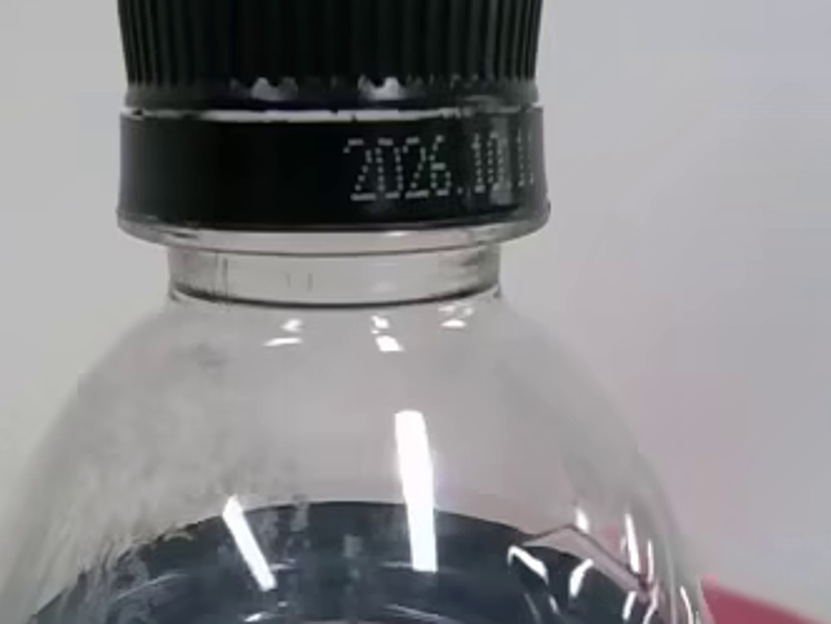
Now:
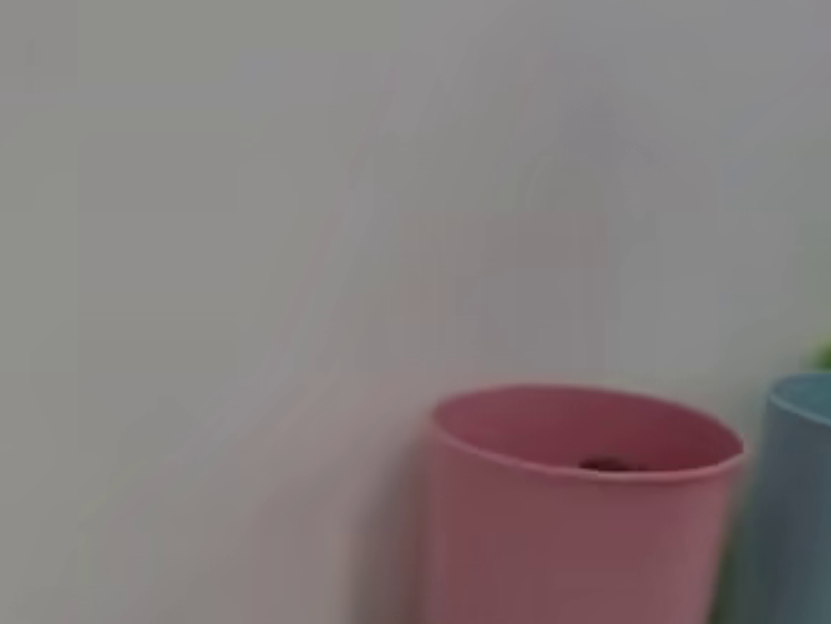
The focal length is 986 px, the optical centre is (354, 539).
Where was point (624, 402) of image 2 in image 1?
[783, 622]
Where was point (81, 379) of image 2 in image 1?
[65, 461]
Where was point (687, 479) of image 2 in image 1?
out of view
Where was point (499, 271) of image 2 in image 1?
[647, 422]
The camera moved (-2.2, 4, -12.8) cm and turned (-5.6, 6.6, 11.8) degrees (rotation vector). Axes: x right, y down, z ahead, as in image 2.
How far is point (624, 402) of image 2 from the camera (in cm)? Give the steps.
Same point in image 1: (783, 622)
Lens distortion: small
Corrected for the turn = (783, 622) rotated by (5.6, -6.6, -11.8) degrees = (653, 450)
Parallax in y = 450 - 402 = 48 px
Pixels from centre = 450 - 539 = -89 px
Depth = (focal length · move down - pixels from centre · move ahead) / parallax = (986 · 4 - (-89) · (-12.8)) / 48 = (3944 - 1139.2) / 48 = 2804.8 / 48 = 58.4 cm
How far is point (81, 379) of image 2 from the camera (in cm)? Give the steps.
Same point in image 1: (65, 461)
Lens distortion: small
Corrected for the turn = (65, 461) rotated by (5.6, -6.6, -11.8) degrees = (-87, 435)
Parallax in x = -87 - 81 = -168 px
Pixels from centre = -87 - 354 = -441 px
Depth = (focal length · move right - pixels from centre · move ahead) / parallax = (986 · (-2.2) - (-441) · (-12.8)) / (-168) = (-2169.2 - 5644.8) / (-168) = -7814 / (-168) = 46.5 cm
